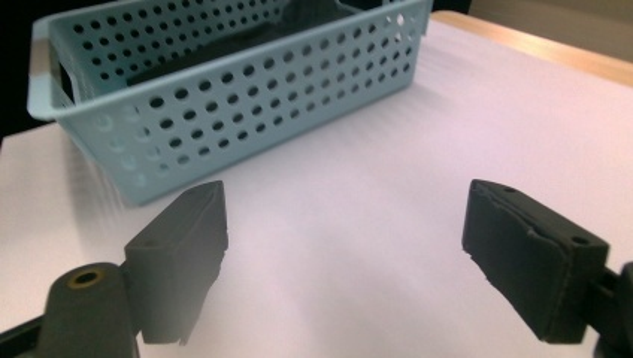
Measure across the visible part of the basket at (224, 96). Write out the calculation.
Real size ≈ 23.8 cm
Opposite edges: (27, 102), (370, 102)
Apparent size = 370 − 27 = 343 px
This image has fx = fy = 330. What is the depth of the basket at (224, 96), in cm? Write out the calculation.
Distance from the camera = focal length × real size / apparent size = 330 × 23.8 / 343 = 22.9 cm
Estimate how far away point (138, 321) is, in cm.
6.7
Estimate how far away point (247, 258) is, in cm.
19.4
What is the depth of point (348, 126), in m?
0.278
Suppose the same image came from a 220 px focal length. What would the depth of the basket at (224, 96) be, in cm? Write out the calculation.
Distance from the camera = focal length × real size / apparent size = 220 × 23.8 / 343 = 15.3 cm
